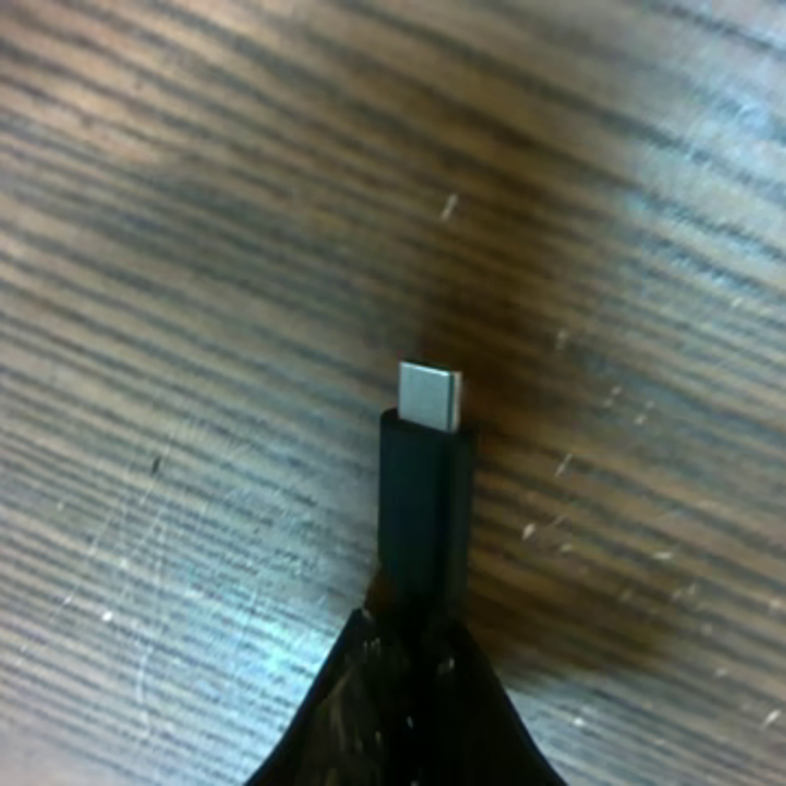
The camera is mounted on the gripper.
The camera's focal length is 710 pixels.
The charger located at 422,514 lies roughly 0.8 inches from the fingertips.
